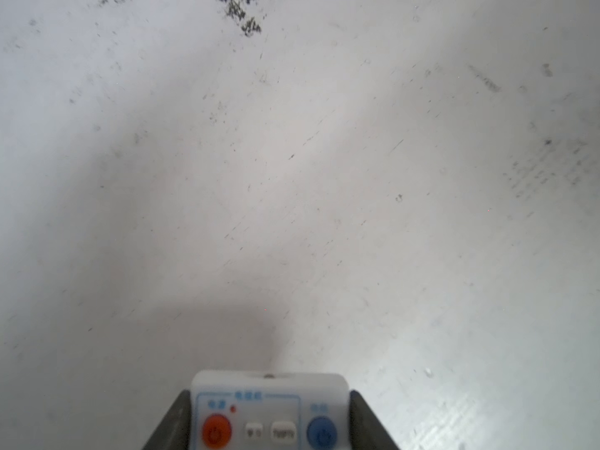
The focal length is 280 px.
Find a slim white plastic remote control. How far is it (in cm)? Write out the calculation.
Pixel: (268, 433)
Opposite edges: (190, 434), (349, 434)
Span in the image = 349 − 190 = 159 px
True span ≈ 4.6 cm
Depth = focal length × true span ÷ span in the image = 280 × 4.6 ÷ 159 = 8.1 cm
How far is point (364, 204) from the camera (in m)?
0.15
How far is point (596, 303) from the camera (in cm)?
13.4
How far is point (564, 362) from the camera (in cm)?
13.1
